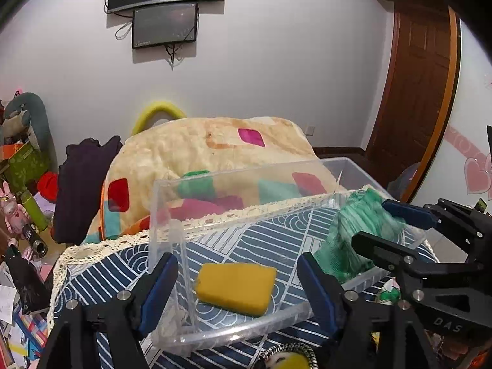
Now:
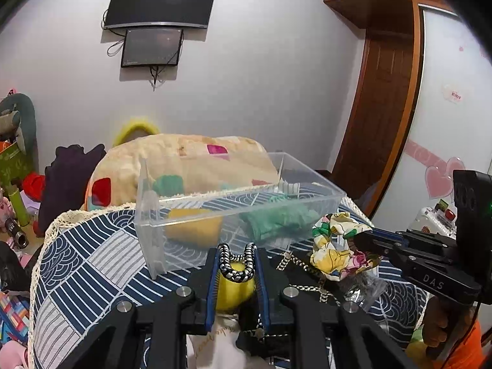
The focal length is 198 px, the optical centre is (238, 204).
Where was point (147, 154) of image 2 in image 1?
[168, 145]
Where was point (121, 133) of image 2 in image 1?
[140, 117]
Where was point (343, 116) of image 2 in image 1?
[375, 93]
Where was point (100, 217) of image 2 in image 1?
[110, 257]
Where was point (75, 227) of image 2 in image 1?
[82, 273]
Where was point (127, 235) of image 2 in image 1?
hidden
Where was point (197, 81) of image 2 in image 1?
[220, 57]
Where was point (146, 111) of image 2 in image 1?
[166, 92]
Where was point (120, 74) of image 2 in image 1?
[132, 56]
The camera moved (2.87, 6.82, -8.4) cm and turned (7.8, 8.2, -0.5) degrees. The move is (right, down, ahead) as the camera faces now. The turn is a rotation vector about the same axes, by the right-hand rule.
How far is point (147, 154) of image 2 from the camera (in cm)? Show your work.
In image 1: (168, 145)
Lens distortion: too large to triangulate
Depth by eye ≈ 59.9 cm
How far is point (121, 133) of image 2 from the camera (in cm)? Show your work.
In image 1: (140, 117)
Lens distortion: too large to triangulate
Depth by eye ≈ 119.0 cm
